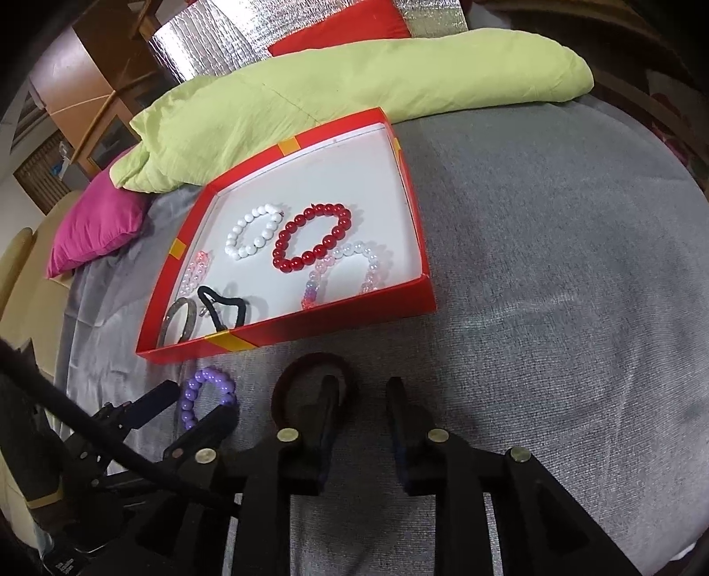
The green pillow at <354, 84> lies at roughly 0.26 m from the camera.
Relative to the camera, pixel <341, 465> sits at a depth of 0.12 m.
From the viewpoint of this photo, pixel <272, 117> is 0.29 m away.
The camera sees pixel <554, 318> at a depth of 0.12 m.
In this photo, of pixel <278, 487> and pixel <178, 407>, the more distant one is pixel <178, 407>.
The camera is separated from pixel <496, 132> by 0.22 m.
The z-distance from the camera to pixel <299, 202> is 0.24 m.
